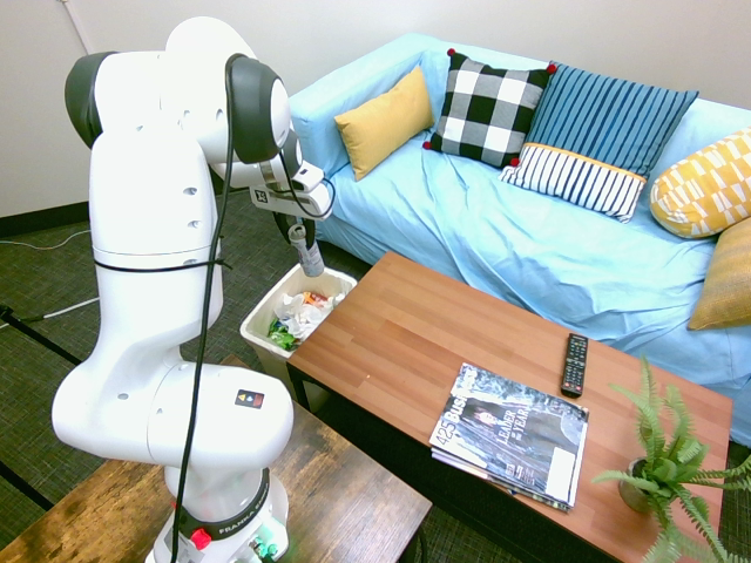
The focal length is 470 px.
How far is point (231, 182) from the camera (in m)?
0.86
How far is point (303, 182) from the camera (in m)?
0.95
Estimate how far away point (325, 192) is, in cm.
100.1
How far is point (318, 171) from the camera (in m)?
0.98
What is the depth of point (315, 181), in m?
0.97
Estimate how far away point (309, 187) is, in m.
0.96
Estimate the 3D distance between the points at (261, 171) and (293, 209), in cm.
19.1
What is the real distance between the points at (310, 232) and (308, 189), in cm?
14.9
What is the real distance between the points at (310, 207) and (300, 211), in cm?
3.4
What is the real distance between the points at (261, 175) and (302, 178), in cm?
11.6
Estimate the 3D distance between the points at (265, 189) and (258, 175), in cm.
18.6
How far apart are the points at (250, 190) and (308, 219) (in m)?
0.15
